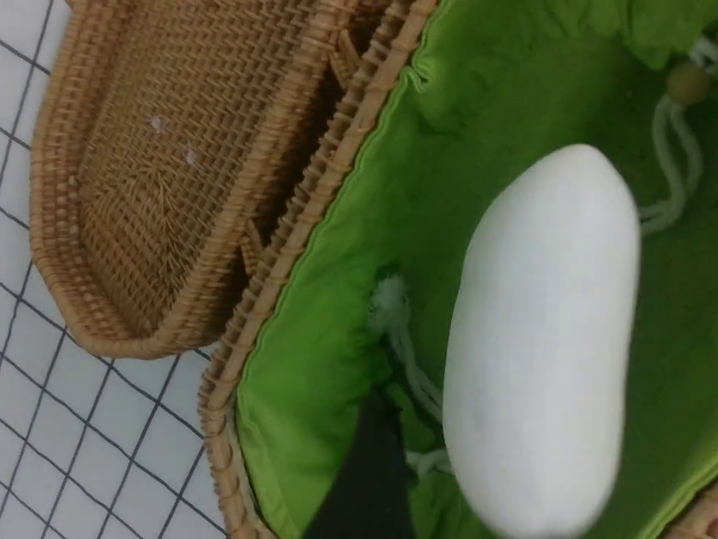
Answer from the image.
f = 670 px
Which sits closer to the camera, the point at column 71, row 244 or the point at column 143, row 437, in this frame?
point at column 71, row 244
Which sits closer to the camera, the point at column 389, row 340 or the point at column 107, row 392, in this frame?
point at column 389, row 340
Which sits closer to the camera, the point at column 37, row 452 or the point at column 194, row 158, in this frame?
point at column 194, row 158
